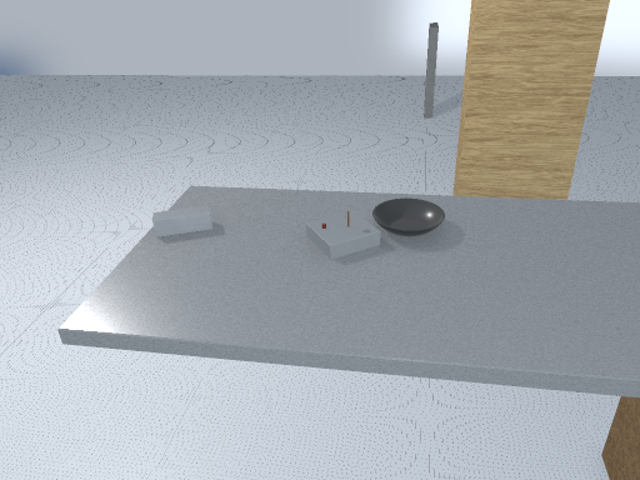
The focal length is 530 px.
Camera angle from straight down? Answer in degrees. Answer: 60°
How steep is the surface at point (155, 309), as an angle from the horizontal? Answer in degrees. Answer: 0°
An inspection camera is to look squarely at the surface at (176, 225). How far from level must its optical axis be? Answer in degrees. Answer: 0°
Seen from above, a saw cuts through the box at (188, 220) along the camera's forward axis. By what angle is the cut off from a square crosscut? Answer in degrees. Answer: 14°
